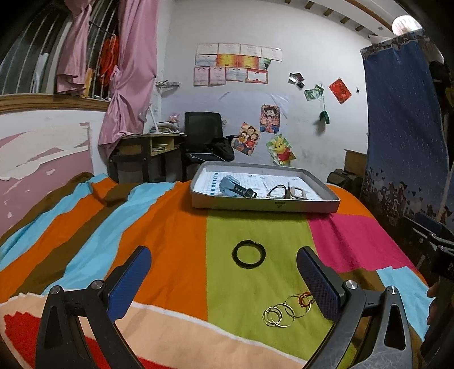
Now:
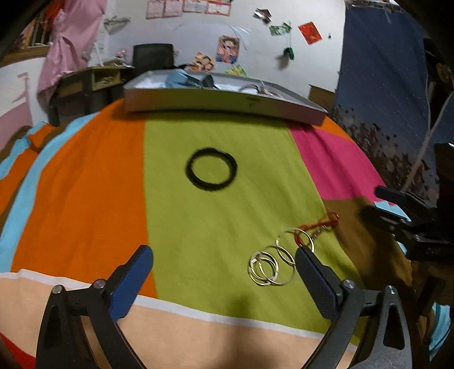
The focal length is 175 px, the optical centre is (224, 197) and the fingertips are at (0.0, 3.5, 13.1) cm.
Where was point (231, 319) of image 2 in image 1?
[246, 340]
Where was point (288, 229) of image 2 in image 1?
[295, 294]
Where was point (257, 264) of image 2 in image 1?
[269, 313]
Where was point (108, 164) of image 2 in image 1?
[182, 244]
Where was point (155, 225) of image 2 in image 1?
[211, 286]
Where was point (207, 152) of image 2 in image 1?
[246, 243]
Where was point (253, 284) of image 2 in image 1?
[264, 324]
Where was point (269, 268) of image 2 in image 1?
[276, 317]
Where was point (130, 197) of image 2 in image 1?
[197, 268]
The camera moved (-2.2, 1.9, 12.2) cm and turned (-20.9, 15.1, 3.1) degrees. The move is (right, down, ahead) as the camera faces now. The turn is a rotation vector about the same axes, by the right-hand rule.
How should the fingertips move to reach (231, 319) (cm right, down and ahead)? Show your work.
In image 1: (246, 340)
Lens distortion: too large to triangulate
Depth by eye ~ 11.3 cm
Right of the camera ~ 0.6 cm
Down from the camera ~ 9.5 cm
Offset = (right, down, depth) - fingertips = (0.6, 9.5, 11.3) - (0.0, 3.5, 13.1) = (0.6, 6.0, -1.8) cm
Would the fingertips close on that exact spot? no
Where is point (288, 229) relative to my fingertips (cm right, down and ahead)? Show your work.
In image 1: (295, 294)
Lens distortion: too large to triangulate
Depth by eye ~ 19.0 cm
Right of the camera ~ 7.5 cm
Down from the camera ~ 3.7 cm
Offset = (right, down, depth) - fingertips = (7.5, 3.7, 19.0) - (0.0, 3.5, 13.1) = (7.5, 0.2, 5.9) cm
Would the fingertips close on that exact spot? no
